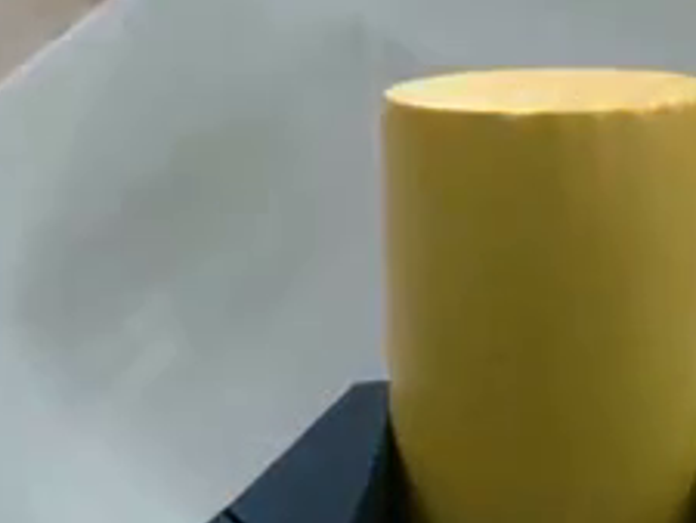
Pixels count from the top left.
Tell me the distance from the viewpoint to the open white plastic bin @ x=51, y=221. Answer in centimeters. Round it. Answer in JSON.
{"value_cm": 21}
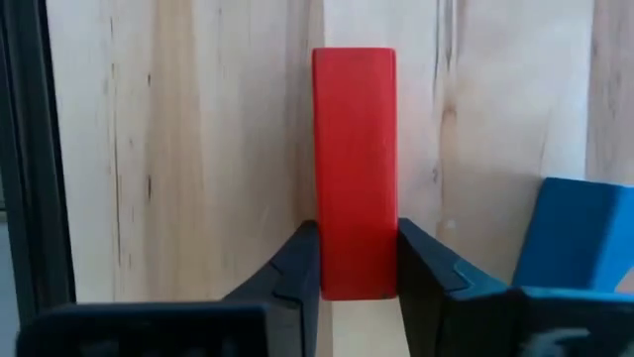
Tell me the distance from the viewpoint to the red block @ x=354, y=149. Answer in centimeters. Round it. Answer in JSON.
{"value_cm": 9}
